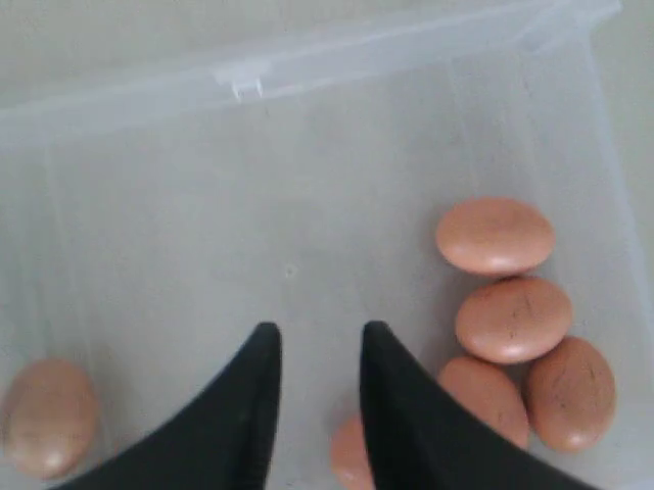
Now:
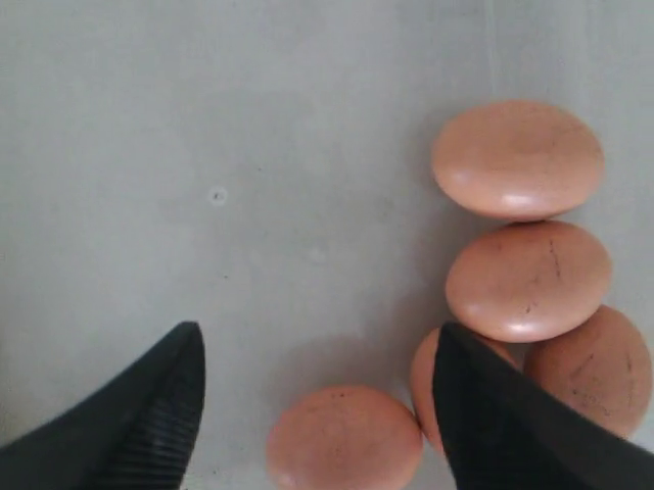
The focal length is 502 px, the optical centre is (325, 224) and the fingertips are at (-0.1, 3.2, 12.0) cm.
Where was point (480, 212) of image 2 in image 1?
[474, 272]
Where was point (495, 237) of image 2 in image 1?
[485, 289]
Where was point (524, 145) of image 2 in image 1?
[498, 224]
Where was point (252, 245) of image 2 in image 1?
[313, 306]
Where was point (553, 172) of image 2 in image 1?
[519, 241]
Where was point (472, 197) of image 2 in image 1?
[467, 262]
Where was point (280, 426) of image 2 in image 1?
[339, 439]
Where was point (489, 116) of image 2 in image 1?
[472, 209]
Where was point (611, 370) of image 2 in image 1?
[579, 378]
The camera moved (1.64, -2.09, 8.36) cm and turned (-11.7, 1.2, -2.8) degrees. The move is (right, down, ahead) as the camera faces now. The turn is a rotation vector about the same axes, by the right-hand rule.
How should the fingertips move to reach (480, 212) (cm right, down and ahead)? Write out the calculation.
Same point in image 1: (474, 272)
Lens distortion: small
With the camera's turn undone = (474, 272) rotated by (11.7, -1.2, 2.8) degrees = (463, 176)
Disparity in y = 176 - 212 = -36 px
Pixels from centre = 176 - 224 = -48 px
Depth = (focal length · move down - pixels from centre · move ahead) / disparity = (502 · (-2.09) - (-48) · 8.36) / (-36) = (-1049.18 - (-401.28)) / (-36) = -647.9 / (-36) = 18.0 cm
Right of the camera = (x - centre x) · depth / focal length = (480 - 325) · 18.0 / 502 = 5.6 cm
Down from the camera = (y - centre y) · depth / focal length = (212 - 224) · 18.0 / 502 = -0.4 cm
From the fingertips = (right, down, depth) - fingertips = (5.6, -0.4, 18.0) - (-0.1, 3.2, 12.0) = (5.7, -3.6, 6.0) cm
If I closed now, would that point be between the fingertips? no
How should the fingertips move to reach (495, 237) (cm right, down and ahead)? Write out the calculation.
Same point in image 1: (485, 289)
Lens distortion: small
With the camera's turn undone = (485, 289) rotated by (11.7, -1.2, 2.8) degrees = (472, 193)
Disparity in y = 193 - 237 = -44 px
Pixels from centre = 193 - 224 = -31 px
Depth = (focal length · move down - pixels from centre · move ahead) / disparity = (502 · (-2.09) - (-31) · 8.36) / (-44) = (-1049.18 - (-259.16)) / (-44) = -790.02 / (-44) = 18.0 cm
Right of the camera = (x - centre x) · depth / focal length = (495 - 325) · 18.0 / 502 = 6.1 cm
Down from the camera = (y - centre y) · depth / focal length = (237 - 224) · 18.0 / 502 = 0.5 cm
From the fingertips = (right, down, depth) - fingertips = (6.1, 0.5, 18.0) - (-0.1, 3.2, 12.0) = (6.2, -2.7, 6.0) cm
If I closed now, would that point be between the fingertips? no
